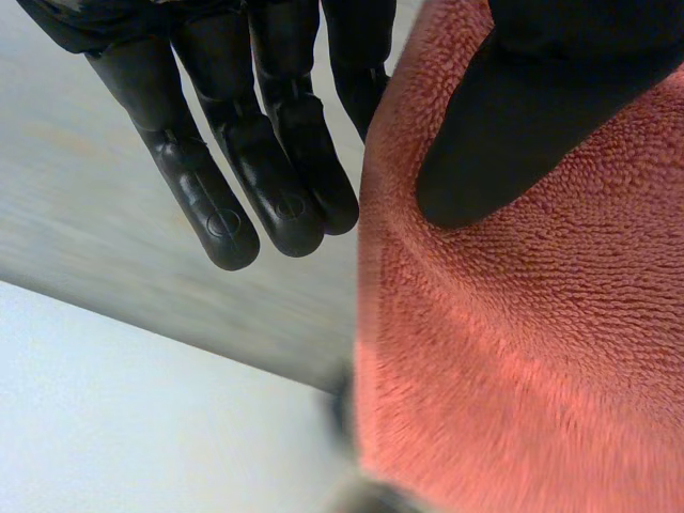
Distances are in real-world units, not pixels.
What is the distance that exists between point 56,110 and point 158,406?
41.4 cm

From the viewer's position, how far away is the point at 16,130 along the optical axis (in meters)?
0.555

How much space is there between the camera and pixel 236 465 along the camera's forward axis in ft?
1.670

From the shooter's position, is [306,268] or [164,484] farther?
[306,268]

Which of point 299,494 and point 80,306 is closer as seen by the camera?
point 299,494

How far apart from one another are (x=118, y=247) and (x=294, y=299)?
262 mm

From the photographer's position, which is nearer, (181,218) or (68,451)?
(68,451)

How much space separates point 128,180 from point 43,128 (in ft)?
0.411

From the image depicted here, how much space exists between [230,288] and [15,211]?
310 mm

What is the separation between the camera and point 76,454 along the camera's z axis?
1.501 feet

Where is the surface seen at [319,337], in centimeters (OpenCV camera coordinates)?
(-3.7, 11.9, 64.5)

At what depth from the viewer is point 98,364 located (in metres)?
0.546

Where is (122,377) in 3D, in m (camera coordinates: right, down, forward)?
(-0.287, 0.153, 0.541)

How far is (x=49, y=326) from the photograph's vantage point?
0.569 metres

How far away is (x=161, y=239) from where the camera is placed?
59.8 centimetres

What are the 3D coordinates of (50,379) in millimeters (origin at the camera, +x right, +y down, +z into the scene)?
(-359, 147, 510)

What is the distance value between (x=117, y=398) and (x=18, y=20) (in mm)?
494

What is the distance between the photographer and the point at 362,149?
0.596 meters

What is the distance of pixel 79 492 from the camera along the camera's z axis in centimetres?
43.3

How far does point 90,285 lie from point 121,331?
3.20 inches

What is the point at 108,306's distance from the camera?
1.998 ft
